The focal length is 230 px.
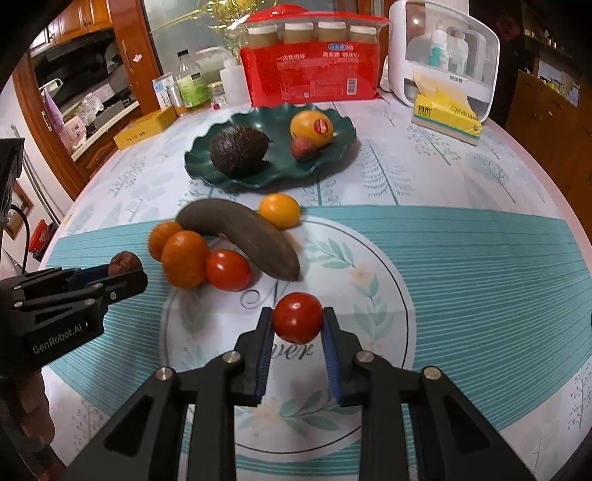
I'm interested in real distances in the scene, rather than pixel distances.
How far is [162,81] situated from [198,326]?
715mm

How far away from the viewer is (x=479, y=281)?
15.4 cm

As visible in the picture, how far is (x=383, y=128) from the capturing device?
317 mm

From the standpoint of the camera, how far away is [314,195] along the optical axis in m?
0.23

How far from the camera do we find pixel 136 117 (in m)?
1.18

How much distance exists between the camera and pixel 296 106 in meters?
0.37

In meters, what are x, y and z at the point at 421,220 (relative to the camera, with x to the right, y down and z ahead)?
(0.123, -0.034, 0.198)

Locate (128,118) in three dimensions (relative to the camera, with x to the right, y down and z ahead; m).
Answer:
(-1.252, -1.015, 1.096)

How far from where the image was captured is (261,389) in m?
0.07

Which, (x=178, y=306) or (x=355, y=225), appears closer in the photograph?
(x=178, y=306)

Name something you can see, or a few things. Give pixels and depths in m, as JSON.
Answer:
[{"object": "red tomato", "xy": [298, 317], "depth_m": 0.103}]

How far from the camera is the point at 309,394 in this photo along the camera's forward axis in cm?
12.7

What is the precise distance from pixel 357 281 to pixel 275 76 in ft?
1.37

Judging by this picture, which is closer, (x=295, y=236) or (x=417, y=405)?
(x=417, y=405)

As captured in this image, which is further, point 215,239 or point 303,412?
point 215,239

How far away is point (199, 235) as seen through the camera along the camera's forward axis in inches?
6.63

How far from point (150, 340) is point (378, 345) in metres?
0.18

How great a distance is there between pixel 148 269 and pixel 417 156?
363 mm
